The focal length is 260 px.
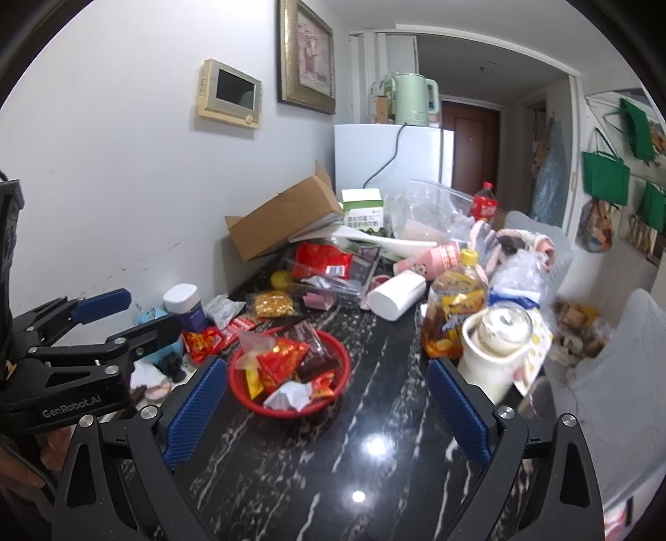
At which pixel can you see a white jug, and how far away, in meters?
(495, 354), 0.264 meters

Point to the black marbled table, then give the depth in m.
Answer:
(354,450), 0.289 m

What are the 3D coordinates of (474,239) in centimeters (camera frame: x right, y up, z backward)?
(39.6, 12.0, -60.2)

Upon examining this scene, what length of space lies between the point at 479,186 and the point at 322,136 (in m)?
3.106

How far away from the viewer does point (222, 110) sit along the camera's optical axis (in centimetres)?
45.3

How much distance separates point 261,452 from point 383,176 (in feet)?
3.361

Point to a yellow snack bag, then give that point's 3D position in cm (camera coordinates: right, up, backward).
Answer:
[273, 304], at (-11.9, -4.4, -55.2)

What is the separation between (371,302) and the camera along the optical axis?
0.549m

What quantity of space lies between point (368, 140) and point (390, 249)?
0.552 meters

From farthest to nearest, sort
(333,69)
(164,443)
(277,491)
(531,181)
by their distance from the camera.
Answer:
(531,181) > (333,69) > (277,491) > (164,443)

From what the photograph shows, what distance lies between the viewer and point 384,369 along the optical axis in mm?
417

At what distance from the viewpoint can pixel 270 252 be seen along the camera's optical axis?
2.091ft

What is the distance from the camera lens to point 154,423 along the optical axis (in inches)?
2.48

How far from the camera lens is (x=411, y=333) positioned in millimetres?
493

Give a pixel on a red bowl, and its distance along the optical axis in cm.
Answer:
(342, 375), 34.2 cm

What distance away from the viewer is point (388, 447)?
0.289 metres

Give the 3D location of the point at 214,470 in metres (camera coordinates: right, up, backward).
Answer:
(-0.150, -0.248, -0.250)

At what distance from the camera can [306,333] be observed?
15.61 inches

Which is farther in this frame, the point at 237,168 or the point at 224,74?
the point at 237,168

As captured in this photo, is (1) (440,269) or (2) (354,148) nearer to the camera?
(1) (440,269)

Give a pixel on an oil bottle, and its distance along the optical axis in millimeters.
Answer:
(456,304), 359 millimeters

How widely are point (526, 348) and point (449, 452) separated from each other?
172 mm
